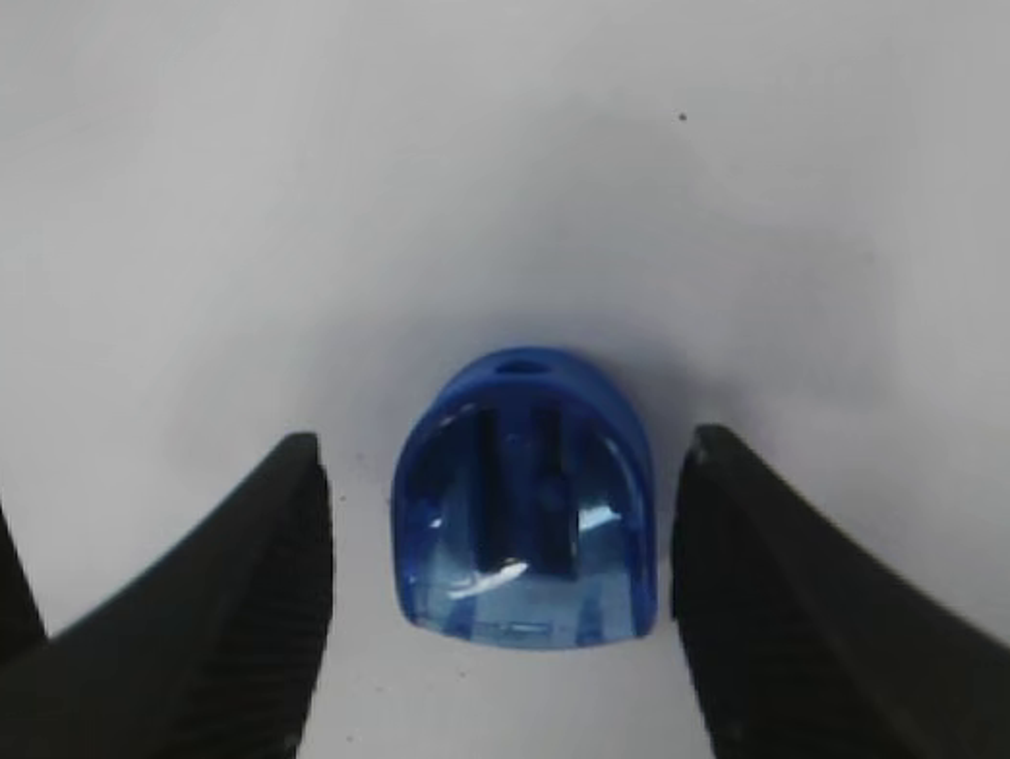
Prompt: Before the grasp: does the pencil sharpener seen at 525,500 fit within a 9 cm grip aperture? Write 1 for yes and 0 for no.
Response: 1

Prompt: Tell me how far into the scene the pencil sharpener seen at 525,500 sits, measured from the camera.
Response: about 131 mm

